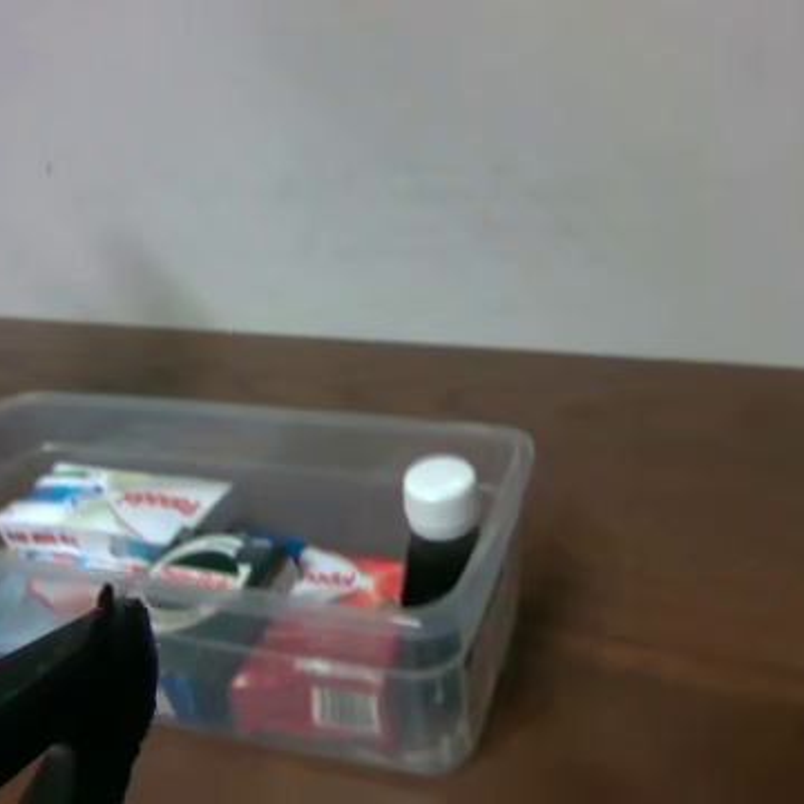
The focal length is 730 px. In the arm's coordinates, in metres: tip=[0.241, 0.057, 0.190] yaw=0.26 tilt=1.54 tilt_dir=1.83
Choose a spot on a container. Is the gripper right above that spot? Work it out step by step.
Container: pixel (311, 465)
Going straight down, the gripper lands: below the picture
Gap right in the picture ≈ -0.122 m
Gap up in the picture ≈ 0.258 m
Picture right, in the arm's axes = (cos(yaw), sin(yaw)) = (cos(0.26), sin(0.26)) = (0.966, 0.257)
Picture up, in the arm's axes = (-sin(yaw), cos(yaw)) = (-0.257, 0.966)
Move = gap right × picture right + gap up × picture up = -0.122 × (0.966, 0.257) + 0.258 × (-0.257, 0.966) = (-0.184, 0.218) m
Goal = tip + move = (0.241, 0.057) + (-0.184, 0.218) = (0.057, 0.275) m
Length of the move = √((-0.184)² + 0.218²) = 0.285 m
Lined up (within 0.02 m)? 0.285 ≥ 0.02, so no
